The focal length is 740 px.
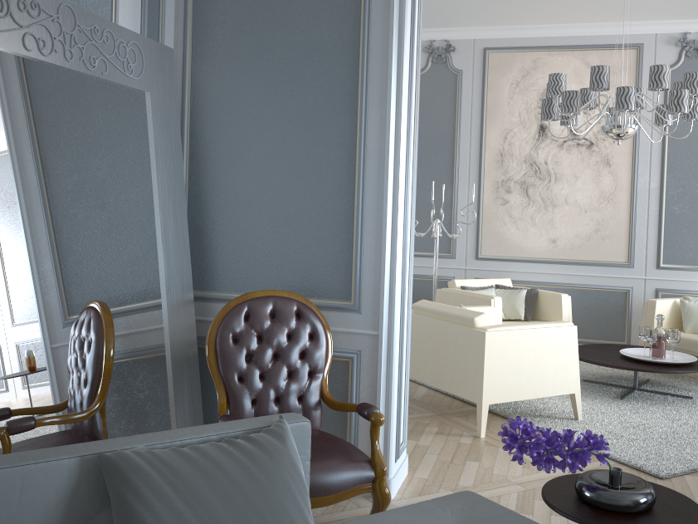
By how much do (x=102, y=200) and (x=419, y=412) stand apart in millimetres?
2416

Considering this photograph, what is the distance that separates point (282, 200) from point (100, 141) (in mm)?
798

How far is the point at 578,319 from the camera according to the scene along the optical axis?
6246 mm

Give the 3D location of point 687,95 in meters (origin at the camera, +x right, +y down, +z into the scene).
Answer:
(2.02, -0.99, 4.35)

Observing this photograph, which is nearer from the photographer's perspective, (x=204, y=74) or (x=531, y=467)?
(x=204, y=74)

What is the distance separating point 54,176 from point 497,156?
4.68 meters

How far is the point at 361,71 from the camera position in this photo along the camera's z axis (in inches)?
114

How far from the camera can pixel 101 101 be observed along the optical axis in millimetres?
2524

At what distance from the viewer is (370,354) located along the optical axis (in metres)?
2.97

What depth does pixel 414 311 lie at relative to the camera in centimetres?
442

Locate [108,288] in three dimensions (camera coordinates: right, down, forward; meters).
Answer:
(-0.82, 0.09, 2.51)

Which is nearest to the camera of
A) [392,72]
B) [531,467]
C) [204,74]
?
[392,72]

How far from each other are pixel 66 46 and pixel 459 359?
2.57 metres

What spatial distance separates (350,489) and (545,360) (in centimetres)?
192

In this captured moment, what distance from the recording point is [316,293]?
3012mm

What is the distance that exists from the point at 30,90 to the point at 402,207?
1.42 metres

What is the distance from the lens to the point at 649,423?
13.6 ft

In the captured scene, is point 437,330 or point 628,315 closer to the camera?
point 437,330

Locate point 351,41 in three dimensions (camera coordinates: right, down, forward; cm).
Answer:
(1, -88, 291)

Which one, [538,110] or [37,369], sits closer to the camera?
[37,369]

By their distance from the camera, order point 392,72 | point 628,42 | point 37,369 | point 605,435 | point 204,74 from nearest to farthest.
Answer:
point 37,369 < point 392,72 < point 204,74 < point 605,435 < point 628,42

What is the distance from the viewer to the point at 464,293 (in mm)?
5583

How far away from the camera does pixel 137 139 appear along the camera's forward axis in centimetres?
273
